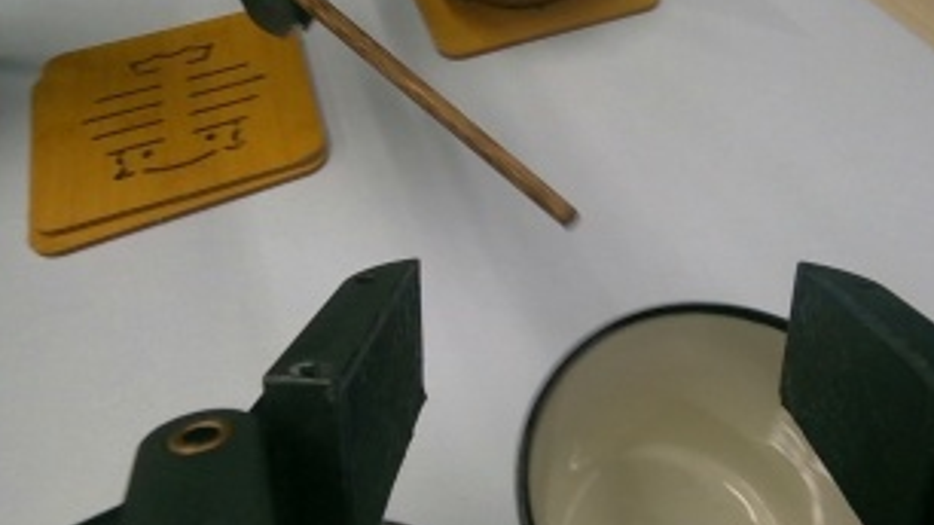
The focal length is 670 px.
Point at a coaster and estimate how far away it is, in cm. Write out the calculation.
Pixel: (178, 123)
Edges: (31, 160), (312, 89)
Size in the image = √((312 − 31)² + (160 − 89)²) = 290 px
True size ≈ 14.3 cm
Depth = focal length × true size ÷ size in the image = 670 × 14.3 ÷ 290 = 33.0 cm
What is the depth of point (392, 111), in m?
0.355
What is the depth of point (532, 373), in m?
0.263
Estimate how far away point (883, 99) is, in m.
0.348
